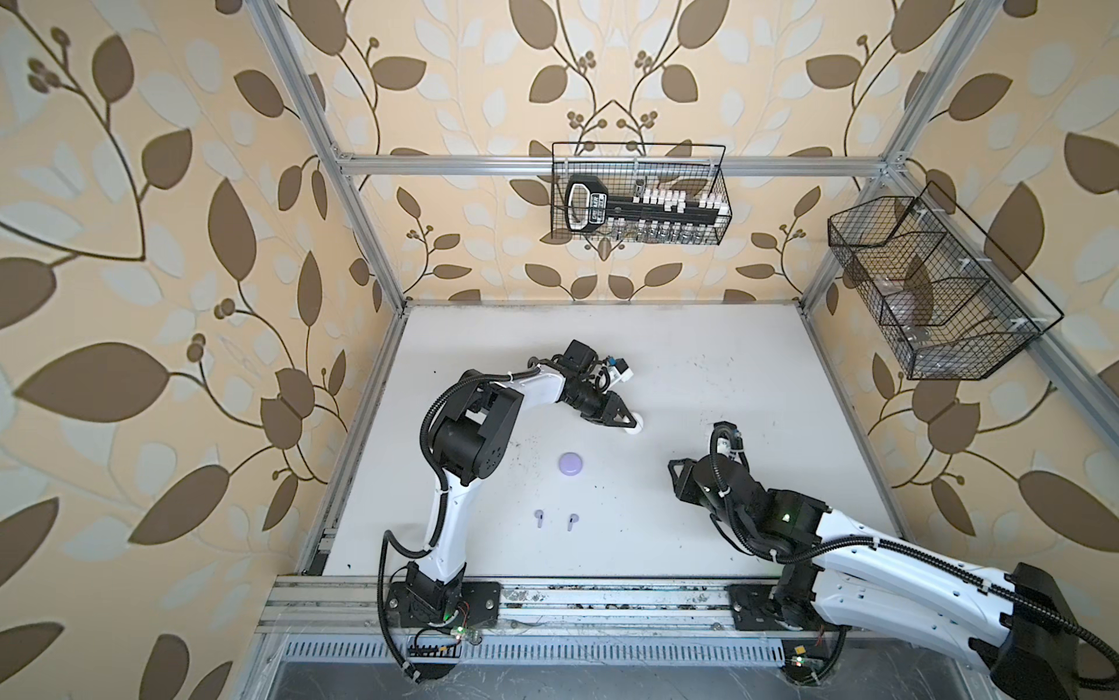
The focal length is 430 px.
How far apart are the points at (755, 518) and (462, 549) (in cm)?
43.2
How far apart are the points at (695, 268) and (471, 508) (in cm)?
85.2
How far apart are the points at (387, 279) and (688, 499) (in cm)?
96.0
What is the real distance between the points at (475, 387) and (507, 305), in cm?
65.7
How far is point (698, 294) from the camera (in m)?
1.24
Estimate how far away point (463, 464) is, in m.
0.57
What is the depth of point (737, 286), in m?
1.22
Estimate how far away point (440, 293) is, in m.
1.25
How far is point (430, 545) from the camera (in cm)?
61.6
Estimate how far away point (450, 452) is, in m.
0.57
